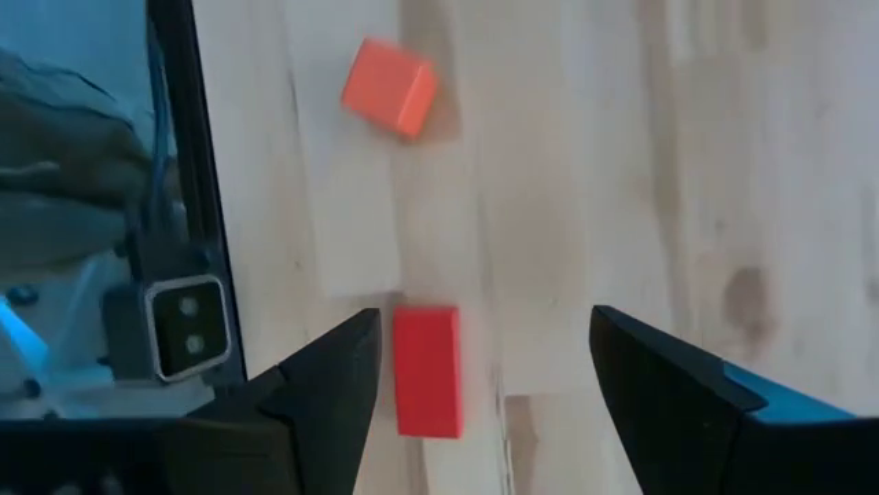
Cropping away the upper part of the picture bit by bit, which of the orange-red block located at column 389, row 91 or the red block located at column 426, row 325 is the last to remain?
the red block
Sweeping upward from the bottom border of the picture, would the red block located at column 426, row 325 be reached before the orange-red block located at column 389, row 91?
yes
